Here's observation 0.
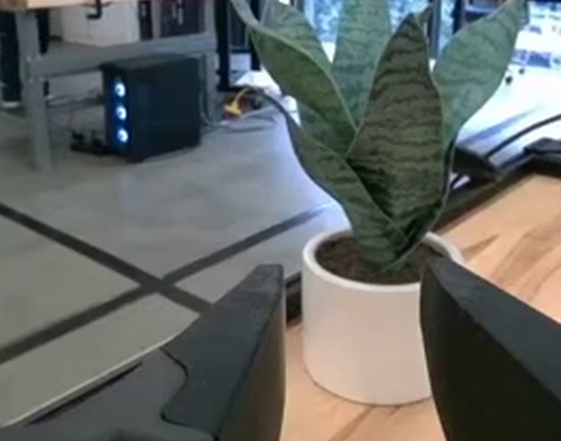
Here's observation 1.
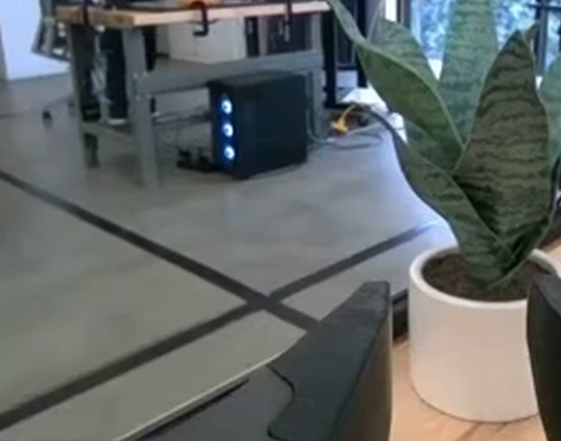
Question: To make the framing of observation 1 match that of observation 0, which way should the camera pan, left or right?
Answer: right

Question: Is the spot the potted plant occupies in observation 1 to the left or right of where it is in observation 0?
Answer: right

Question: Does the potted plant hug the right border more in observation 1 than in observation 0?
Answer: yes

